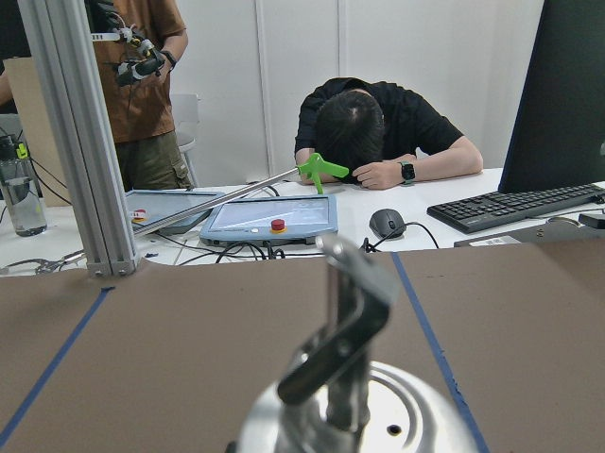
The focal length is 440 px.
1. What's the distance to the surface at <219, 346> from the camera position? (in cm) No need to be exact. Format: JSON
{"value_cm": 47}
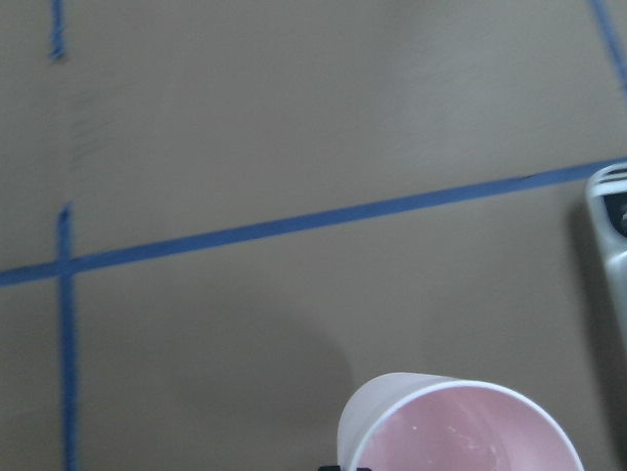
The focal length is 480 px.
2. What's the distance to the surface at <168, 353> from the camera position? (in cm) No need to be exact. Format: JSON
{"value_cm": 29}
